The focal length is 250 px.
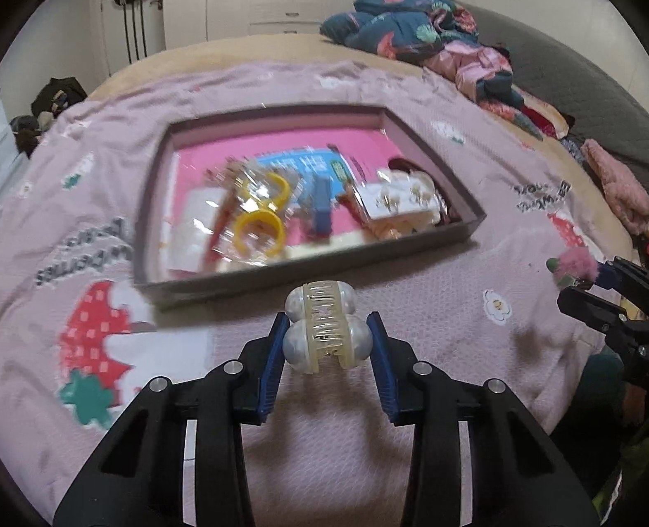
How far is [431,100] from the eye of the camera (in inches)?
16.61

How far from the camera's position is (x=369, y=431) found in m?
0.13

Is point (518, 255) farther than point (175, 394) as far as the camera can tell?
Yes

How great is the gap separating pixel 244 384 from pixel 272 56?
0.89m

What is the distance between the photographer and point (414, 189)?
0.687 feet

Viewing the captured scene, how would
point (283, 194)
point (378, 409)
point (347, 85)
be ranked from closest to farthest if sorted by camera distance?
point (378, 409)
point (283, 194)
point (347, 85)

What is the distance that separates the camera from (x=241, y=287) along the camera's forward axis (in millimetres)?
160

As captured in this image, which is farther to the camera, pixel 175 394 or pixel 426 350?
pixel 426 350

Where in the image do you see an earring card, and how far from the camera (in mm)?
[401, 198], 204 mm

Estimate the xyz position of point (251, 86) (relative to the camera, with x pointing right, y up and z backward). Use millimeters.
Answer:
(-134, 321, -367)

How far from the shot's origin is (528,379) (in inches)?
5.80

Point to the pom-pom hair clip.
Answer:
[577, 262]

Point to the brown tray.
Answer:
(310,269)

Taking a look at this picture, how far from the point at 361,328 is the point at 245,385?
5.3 cm

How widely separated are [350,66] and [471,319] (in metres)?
0.58

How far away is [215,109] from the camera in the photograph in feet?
1.00

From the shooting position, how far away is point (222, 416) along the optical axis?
5.6 centimetres

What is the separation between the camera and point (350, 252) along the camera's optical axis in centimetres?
16.7

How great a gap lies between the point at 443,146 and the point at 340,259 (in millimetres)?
279

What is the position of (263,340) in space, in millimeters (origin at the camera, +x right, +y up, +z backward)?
(-24, -30, -96)
